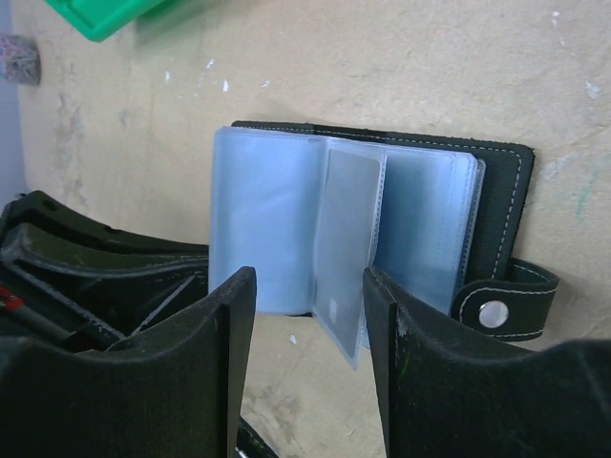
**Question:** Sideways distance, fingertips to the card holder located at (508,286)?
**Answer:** 6.7 cm to the right

